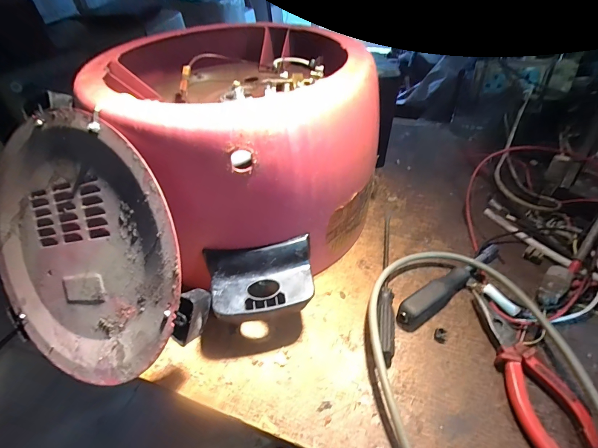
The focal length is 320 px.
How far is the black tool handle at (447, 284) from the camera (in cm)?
36.4
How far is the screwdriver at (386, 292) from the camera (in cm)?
37.7
